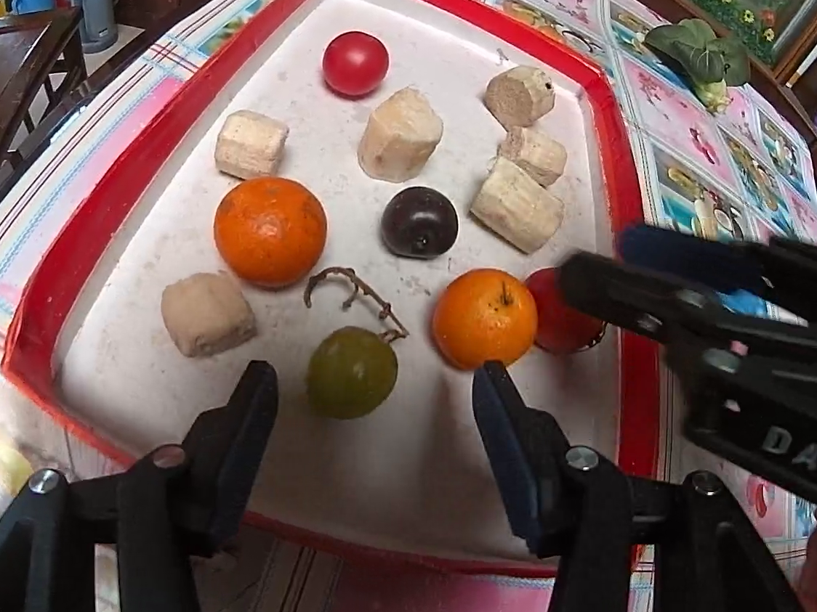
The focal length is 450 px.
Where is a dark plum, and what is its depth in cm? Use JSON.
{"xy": [420, 221], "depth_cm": 15.1}
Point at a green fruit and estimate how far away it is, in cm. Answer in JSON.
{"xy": [352, 372], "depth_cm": 11.7}
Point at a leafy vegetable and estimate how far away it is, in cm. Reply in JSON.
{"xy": [700, 53], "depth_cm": 36.0}
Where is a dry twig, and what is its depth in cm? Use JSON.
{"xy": [351, 289], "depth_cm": 15.4}
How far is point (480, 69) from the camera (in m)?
0.256
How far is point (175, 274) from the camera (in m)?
0.140
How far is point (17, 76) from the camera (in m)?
0.479
